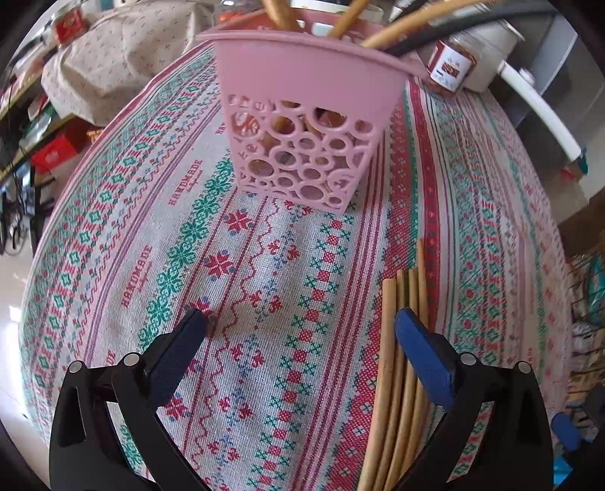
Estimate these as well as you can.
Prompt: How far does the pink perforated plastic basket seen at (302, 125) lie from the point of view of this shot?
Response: around 0.087 metres

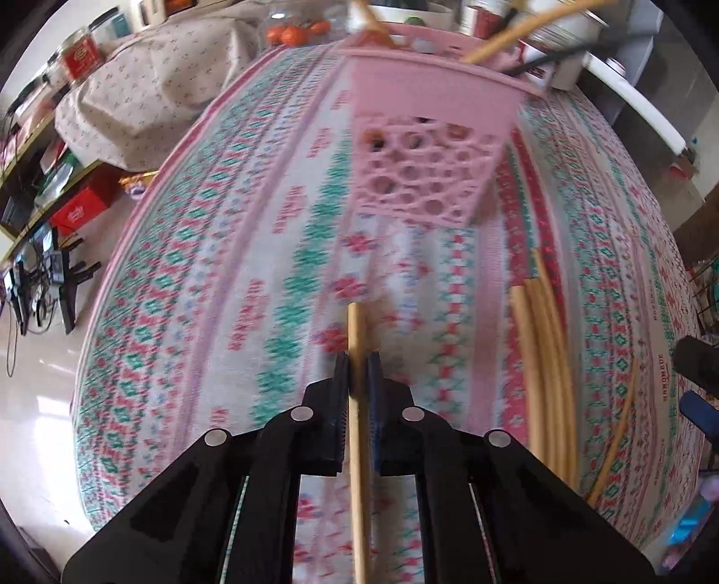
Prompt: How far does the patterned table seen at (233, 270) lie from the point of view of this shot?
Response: around 0.148 metres

